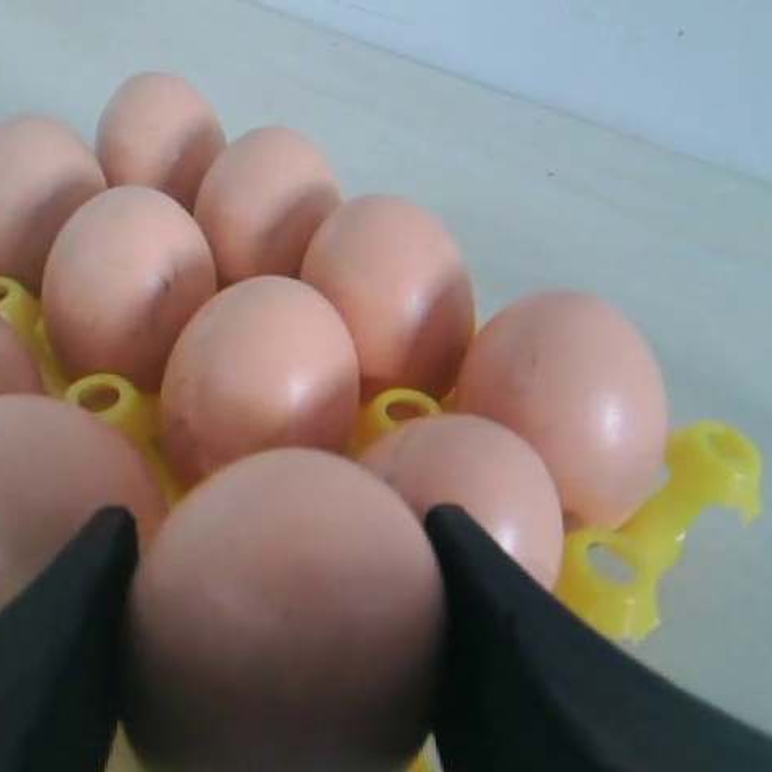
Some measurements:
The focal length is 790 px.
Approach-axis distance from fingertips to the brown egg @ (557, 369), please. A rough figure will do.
4 cm

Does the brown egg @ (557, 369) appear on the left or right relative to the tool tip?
right

